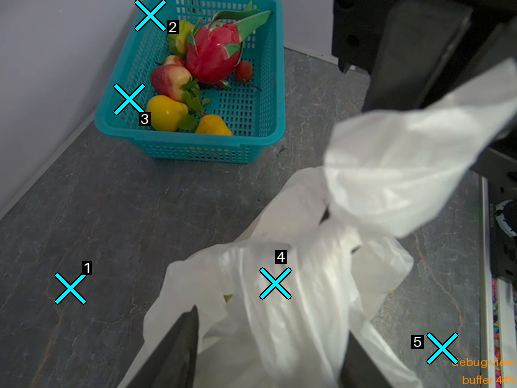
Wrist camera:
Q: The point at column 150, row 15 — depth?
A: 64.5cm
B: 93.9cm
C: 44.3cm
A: C
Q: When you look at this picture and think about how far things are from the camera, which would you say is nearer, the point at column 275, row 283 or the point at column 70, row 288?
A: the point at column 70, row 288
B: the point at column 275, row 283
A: B
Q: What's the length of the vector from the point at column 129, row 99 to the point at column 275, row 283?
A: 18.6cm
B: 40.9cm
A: B
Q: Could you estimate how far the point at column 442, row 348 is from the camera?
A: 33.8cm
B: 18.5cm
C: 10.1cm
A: A
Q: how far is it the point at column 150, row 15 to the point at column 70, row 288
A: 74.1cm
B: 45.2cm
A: B
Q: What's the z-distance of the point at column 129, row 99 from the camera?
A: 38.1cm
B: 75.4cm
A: A
